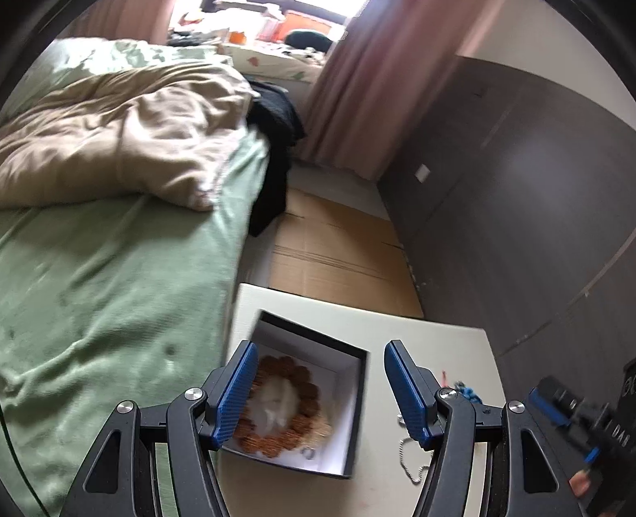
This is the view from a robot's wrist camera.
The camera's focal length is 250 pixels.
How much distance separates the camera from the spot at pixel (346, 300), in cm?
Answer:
91.5
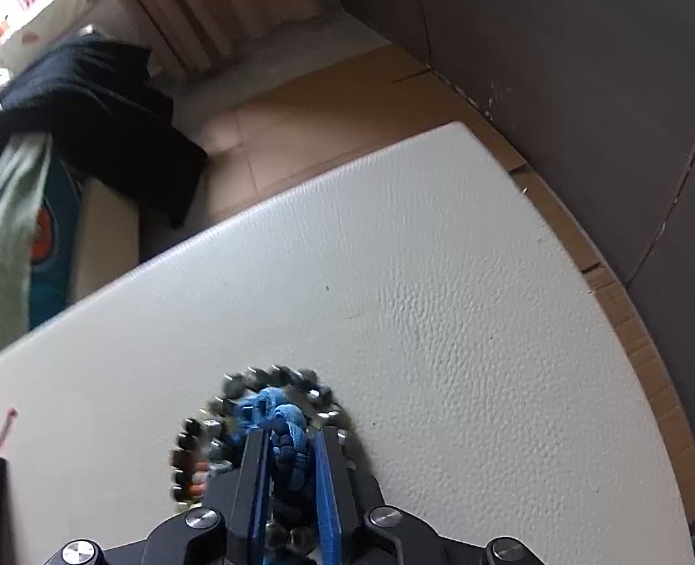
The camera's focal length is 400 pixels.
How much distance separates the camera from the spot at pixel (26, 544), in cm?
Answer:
13.2
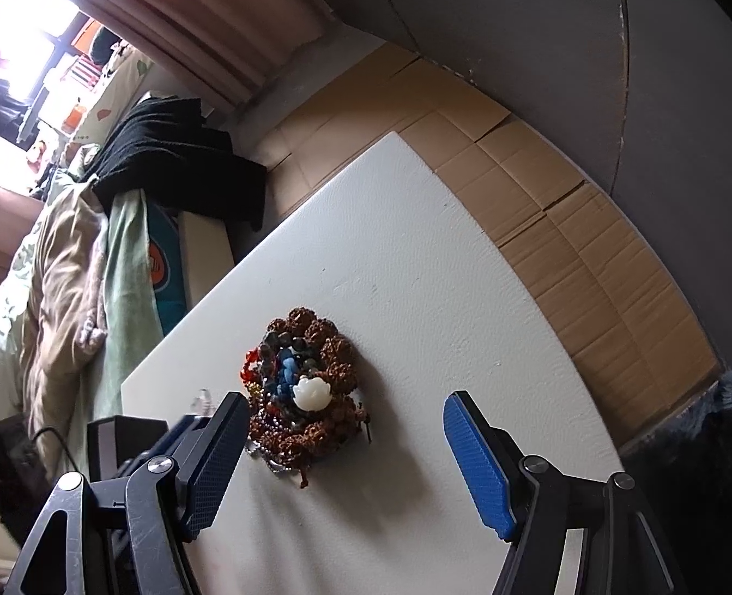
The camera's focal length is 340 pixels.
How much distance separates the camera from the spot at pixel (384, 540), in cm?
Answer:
15.1
